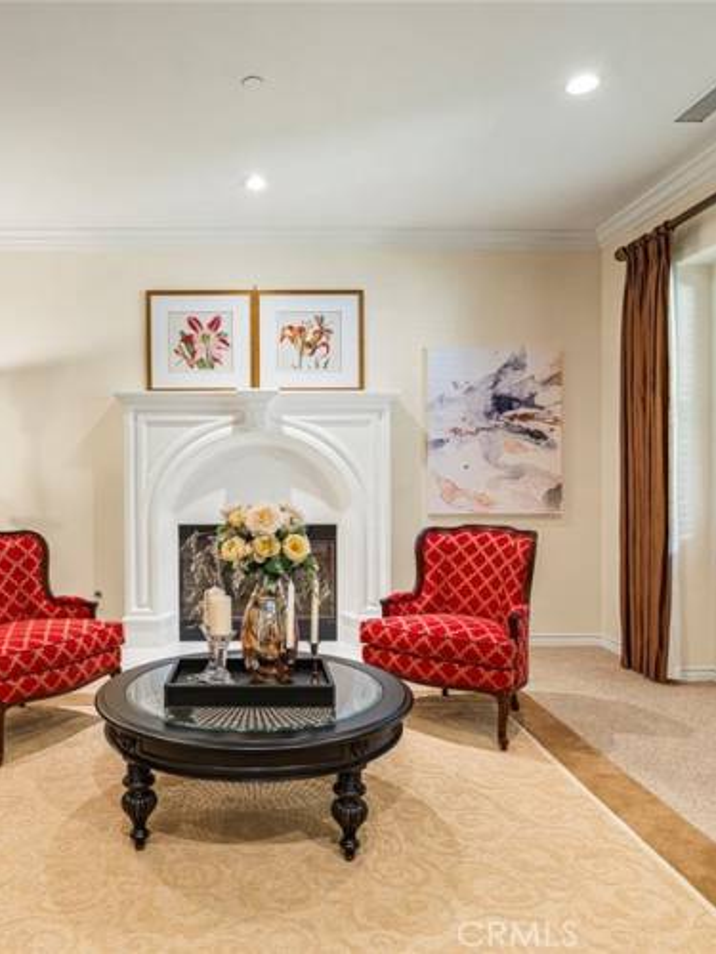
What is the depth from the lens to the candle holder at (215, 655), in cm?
280.3
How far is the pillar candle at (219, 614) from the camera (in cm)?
279.7
